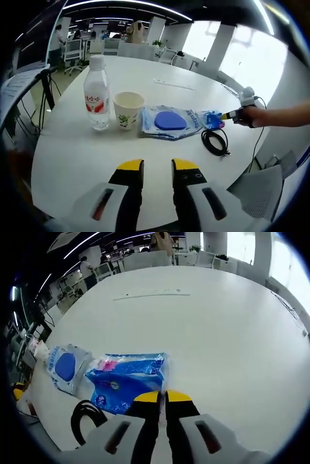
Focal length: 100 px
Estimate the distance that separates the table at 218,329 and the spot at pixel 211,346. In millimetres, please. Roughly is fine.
Roughly 68 mm

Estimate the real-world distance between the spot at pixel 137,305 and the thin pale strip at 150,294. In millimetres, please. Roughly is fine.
Roughly 89 mm

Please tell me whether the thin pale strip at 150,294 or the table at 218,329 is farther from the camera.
The thin pale strip

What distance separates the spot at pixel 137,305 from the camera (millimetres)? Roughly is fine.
Roughly 347 mm

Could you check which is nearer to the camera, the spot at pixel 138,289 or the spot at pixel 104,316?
The spot at pixel 104,316

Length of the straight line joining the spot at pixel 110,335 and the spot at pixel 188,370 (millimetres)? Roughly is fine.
Roughly 226 mm

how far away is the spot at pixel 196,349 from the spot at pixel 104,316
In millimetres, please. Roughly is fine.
Roughly 339 mm

